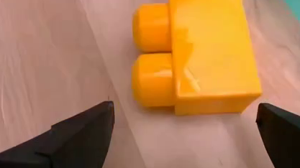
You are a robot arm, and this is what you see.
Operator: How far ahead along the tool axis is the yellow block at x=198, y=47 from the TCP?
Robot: Roughly 13mm.
